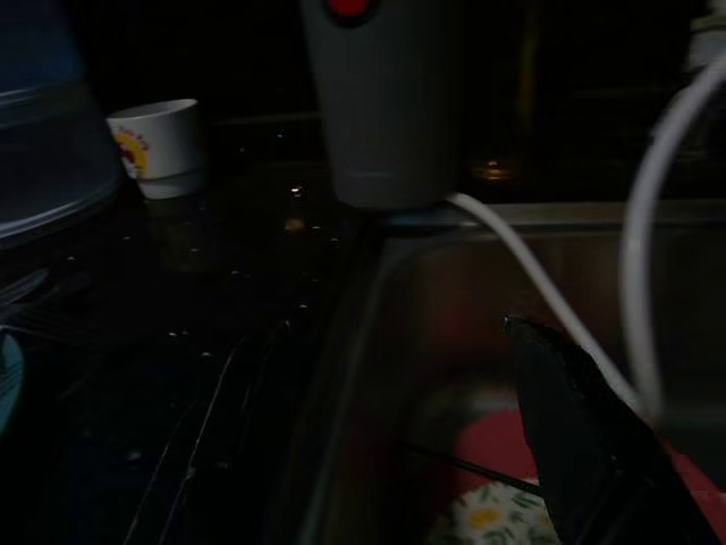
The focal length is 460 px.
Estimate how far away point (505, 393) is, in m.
0.432
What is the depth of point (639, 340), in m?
0.230
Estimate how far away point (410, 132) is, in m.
0.337
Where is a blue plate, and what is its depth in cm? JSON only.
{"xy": [11, 354], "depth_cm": 22.0}
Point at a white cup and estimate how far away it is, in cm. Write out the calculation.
Position in the image: (157, 135)
Opposite edges: (122, 156), (201, 143)
Apparent span = sqrt((201 - 122)**2 + (156 - 143)**2) = 80 px
Physical span ~ 7.5 cm
Depth = focal length * physical span / apparent span = 460 * 7.5 / 80 = 43.1 cm
